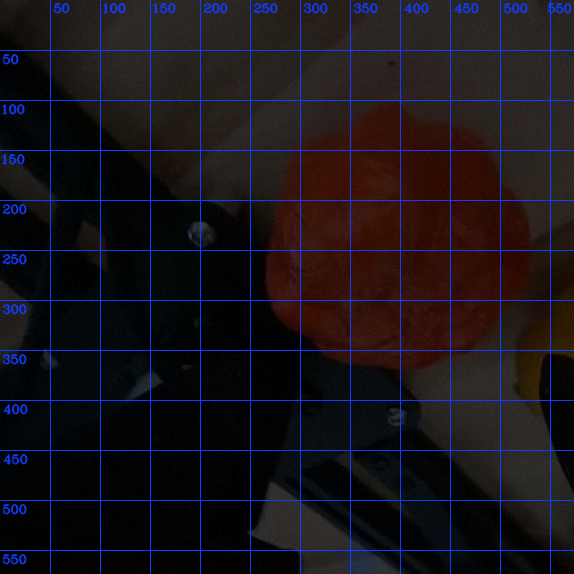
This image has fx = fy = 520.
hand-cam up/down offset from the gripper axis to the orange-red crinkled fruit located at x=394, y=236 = 1.0 inches up.
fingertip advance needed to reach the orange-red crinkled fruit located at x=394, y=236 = 0.9 inches.
